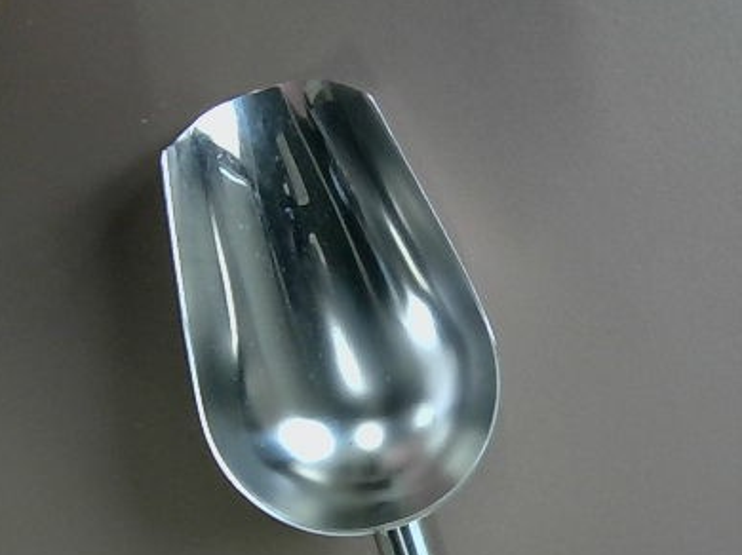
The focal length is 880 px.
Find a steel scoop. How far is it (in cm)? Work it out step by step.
Location: (339, 384)
Edge pixels: (219, 464), (498, 403)
Span in the image = √((498 - 219)² + (464 - 403)²) = 286 px
Actual span ≈ 9.1 cm
Distance = focal length · actual span / span in the image = 880 · 9.1 / 286 = 28.0 cm
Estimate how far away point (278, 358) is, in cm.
29.1
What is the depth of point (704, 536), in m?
0.351
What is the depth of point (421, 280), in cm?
28.5
